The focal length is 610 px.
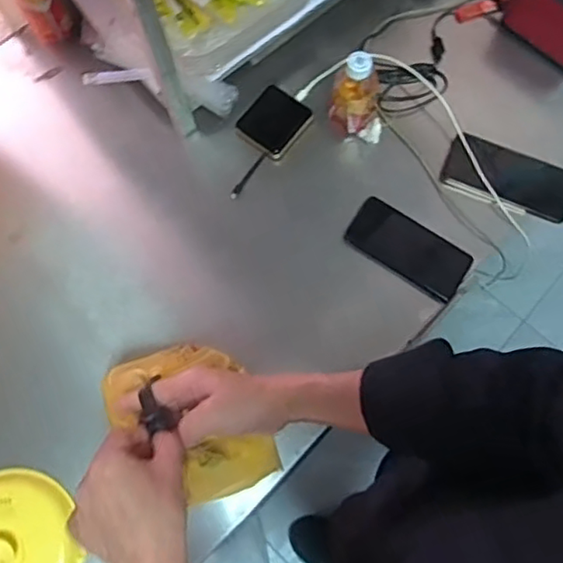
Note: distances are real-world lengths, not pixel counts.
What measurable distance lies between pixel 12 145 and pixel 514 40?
2.577 ft

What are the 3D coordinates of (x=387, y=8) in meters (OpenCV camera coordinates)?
(0.177, -0.456, 0.970)

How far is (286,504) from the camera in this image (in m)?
1.489

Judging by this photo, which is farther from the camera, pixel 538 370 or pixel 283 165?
pixel 283 165

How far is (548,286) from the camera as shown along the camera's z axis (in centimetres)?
157.0

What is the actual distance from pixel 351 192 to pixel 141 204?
37.2cm

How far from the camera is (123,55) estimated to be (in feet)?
2.641

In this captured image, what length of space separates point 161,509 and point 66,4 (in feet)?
2.340

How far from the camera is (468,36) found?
929 millimetres

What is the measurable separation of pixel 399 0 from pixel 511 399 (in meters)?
0.737

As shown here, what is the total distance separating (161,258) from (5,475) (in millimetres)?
425

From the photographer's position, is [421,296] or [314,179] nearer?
[421,296]

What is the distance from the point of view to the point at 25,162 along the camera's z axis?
917 mm

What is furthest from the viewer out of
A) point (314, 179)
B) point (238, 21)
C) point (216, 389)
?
point (314, 179)

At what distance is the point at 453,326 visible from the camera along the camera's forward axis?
5.069 ft

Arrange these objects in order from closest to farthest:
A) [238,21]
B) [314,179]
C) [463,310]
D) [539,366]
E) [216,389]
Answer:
1. [539,366]
2. [216,389]
3. [238,21]
4. [314,179]
5. [463,310]

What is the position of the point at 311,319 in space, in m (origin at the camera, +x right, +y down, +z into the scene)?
(0.045, 0.056, 0.939)

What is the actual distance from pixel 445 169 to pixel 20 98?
64.1 cm

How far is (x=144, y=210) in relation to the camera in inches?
40.25

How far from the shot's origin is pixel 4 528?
723 millimetres

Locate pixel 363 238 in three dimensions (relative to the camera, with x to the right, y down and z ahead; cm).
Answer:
(11.0, -6.0, 81.7)

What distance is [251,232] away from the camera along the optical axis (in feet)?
3.187
